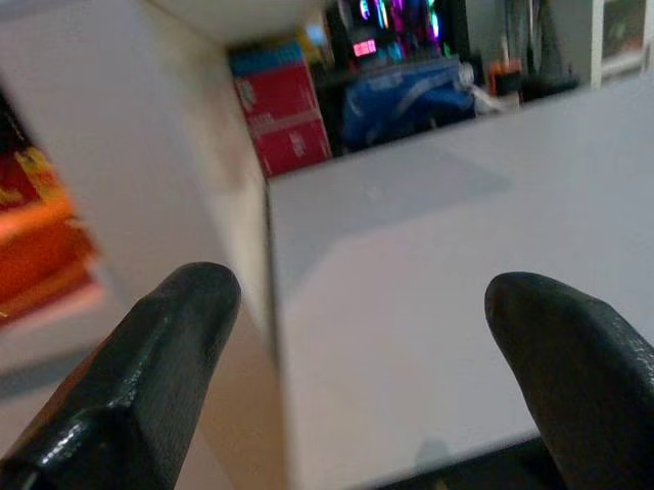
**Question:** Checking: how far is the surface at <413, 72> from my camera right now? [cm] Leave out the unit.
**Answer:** 87.2

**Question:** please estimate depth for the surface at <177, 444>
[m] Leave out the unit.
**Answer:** 0.072

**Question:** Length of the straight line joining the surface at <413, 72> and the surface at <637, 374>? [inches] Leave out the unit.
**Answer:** 35.6

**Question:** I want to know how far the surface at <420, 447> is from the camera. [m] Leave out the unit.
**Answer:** 0.208

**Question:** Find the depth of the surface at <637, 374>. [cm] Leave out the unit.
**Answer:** 6.1

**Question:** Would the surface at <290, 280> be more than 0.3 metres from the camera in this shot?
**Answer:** yes

